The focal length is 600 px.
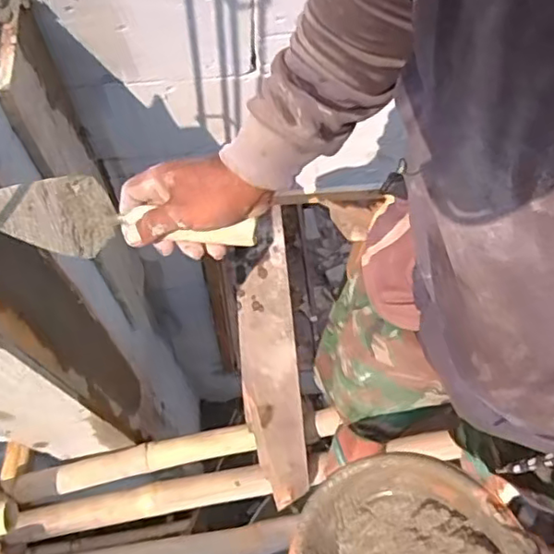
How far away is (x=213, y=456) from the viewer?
1.34m

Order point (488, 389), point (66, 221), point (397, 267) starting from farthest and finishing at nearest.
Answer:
1. point (66, 221)
2. point (397, 267)
3. point (488, 389)

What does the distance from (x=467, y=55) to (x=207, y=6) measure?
683 millimetres

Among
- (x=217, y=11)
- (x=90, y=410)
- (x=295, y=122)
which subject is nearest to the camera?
(x=295, y=122)

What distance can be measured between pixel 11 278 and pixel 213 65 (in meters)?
0.53

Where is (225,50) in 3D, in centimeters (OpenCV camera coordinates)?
(-8.0, -35.2, 92.6)

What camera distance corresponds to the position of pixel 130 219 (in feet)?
1.88

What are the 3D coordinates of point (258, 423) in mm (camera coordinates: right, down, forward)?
(-41, 304, 1260)

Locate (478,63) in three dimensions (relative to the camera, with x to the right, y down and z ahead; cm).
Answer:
(8.1, -8.7, 24.5)

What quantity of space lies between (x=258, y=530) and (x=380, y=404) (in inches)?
25.67

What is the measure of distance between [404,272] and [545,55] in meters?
0.34

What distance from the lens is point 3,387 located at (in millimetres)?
767

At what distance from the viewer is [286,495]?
123.5 cm

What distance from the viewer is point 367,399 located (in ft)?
2.47

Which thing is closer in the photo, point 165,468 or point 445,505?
point 445,505

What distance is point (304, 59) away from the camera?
0.47 metres

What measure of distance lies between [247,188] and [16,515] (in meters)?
0.98

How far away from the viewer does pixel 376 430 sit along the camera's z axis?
81.0cm

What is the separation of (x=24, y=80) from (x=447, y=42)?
65.1 centimetres

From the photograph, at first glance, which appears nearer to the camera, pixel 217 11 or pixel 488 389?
pixel 488 389

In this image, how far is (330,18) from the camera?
45.4 centimetres

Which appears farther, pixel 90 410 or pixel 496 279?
pixel 90 410

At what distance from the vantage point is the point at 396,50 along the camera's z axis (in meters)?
0.47
